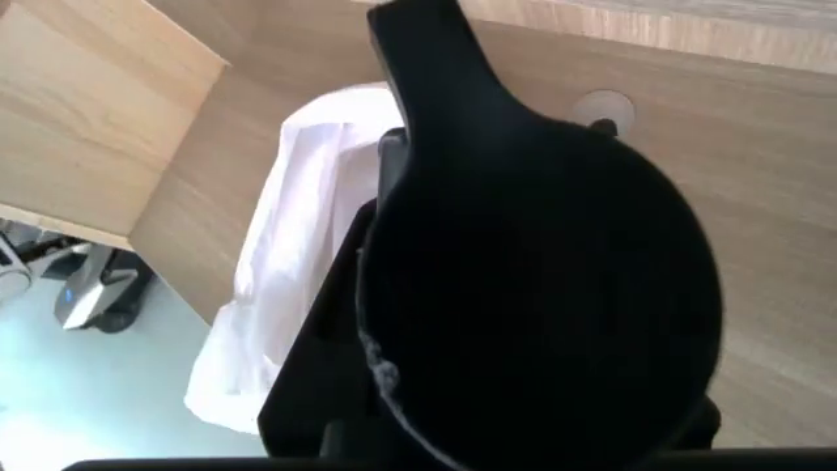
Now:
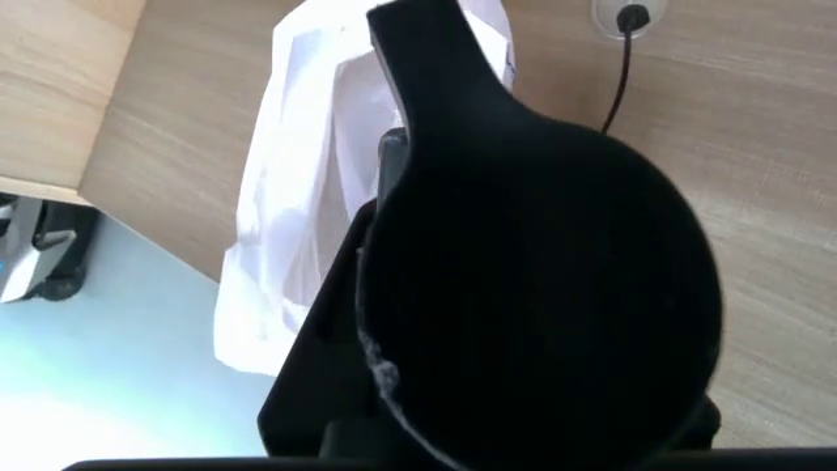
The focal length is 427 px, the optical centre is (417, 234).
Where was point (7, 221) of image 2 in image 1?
[84, 256]
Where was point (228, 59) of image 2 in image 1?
[263, 140]
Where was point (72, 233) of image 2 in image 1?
[135, 272]
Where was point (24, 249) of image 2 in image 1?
[92, 282]
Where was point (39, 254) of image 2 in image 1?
[103, 288]
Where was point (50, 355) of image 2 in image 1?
[93, 384]
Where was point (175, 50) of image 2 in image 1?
[225, 129]
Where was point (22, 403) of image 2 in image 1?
[60, 428]
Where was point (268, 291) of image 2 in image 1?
[251, 349]
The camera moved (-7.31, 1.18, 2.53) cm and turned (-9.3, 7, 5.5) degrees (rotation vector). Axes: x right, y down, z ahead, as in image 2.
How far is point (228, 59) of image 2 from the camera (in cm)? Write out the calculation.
Same point in image 1: (263, 140)
Lens distortion: small
Corrected for the turn = (263, 140) rotated by (9.3, -7, -5.5) degrees = (178, 76)
Parallax in x = 178 - 228 = -50 px
Pixels from centre = 178 - 417 = -239 px
Depth = (focal length * move right - pixels from centre * move ahead) / parallax = (427 * (-7.31) - (-239) * 2.53) / (-50) = (-3121.37 - (-604.67)) / (-50) = -2516.7 / (-50) = 50.3 cm
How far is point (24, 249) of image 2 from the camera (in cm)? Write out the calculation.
Same point in image 1: (92, 282)
Lens distortion: small
Corrected for the turn = (92, 282) rotated by (9.3, -7, -5.5) degrees = (9, 251)
Parallax in x = 9 - 24 = -15 px
Pixels from centre = 9 - 417 = -408 px
Depth = (focal length * move right - pixels from centre * move ahead) / parallax = (427 * (-7.31) - (-408) * 2.53) / (-15) = (-3121.37 - (-1032.24)) / (-15) = -2089.13 / (-15) = 139.3 cm
